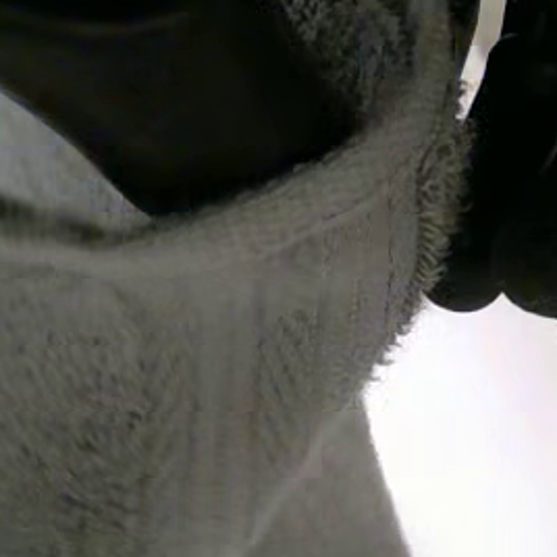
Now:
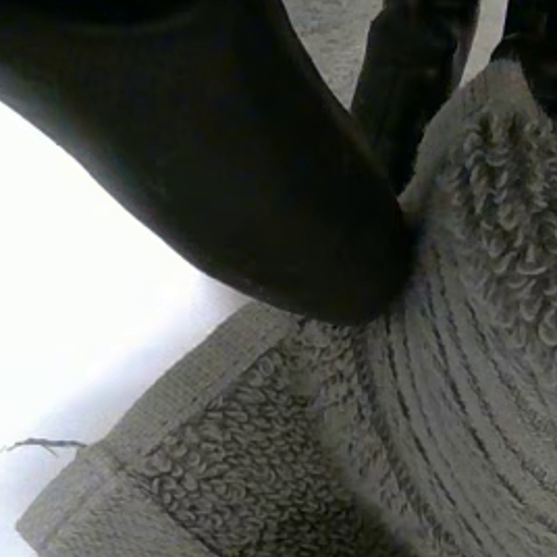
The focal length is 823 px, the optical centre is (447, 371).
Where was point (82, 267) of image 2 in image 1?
out of view
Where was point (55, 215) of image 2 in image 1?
out of view
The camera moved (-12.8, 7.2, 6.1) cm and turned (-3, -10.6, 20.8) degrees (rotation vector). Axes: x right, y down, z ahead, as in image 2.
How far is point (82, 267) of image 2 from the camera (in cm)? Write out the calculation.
In image 1: out of view, so can't triangulate
Depth by eye ≈ 25.3 cm
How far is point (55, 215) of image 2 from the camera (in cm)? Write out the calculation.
In image 1: out of view, so can't triangulate
Depth by eye ≈ 25.9 cm
